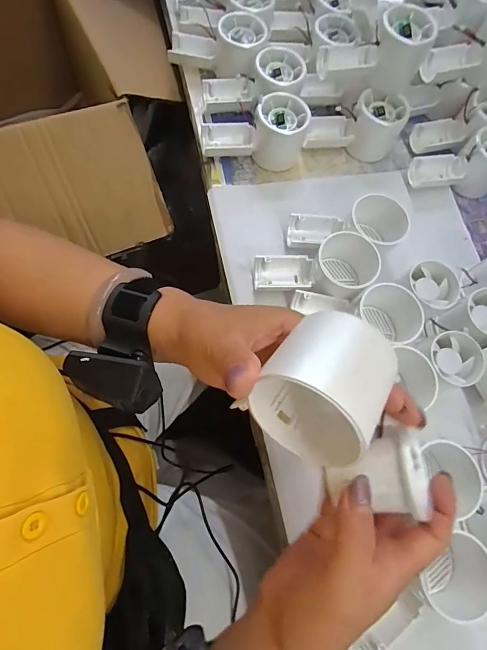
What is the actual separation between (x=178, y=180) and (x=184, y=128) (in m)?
0.113

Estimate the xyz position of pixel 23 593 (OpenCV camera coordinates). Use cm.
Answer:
(-10.7, 13.0, 18.4)

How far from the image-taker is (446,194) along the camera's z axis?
458mm

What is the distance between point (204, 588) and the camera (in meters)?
0.457

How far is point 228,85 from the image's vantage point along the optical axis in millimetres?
436

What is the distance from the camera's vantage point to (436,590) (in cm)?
31.1

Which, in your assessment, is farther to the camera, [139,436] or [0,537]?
[139,436]

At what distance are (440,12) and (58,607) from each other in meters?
0.653

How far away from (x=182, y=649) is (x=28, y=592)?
87 mm

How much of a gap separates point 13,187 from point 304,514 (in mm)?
431

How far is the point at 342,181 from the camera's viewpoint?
445 millimetres

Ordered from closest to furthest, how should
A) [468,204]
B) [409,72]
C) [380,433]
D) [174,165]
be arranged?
[380,433] < [409,72] < [468,204] < [174,165]

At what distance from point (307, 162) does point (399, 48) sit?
0.138 meters

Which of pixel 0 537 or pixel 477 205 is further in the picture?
pixel 477 205

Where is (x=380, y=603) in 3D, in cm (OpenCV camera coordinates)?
(7.4, 15.1, 20.5)

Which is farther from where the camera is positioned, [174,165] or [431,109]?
[174,165]

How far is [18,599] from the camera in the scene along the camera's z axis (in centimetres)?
18.2

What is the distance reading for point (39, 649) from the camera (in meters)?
0.182

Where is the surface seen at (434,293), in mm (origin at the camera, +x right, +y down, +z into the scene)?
(188, -31, 372)

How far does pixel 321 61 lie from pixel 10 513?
19.08 inches

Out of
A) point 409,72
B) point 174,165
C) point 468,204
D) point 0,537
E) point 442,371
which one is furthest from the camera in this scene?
point 174,165

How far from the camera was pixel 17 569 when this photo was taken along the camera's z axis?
18.4 centimetres

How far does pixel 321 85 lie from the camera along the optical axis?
458mm
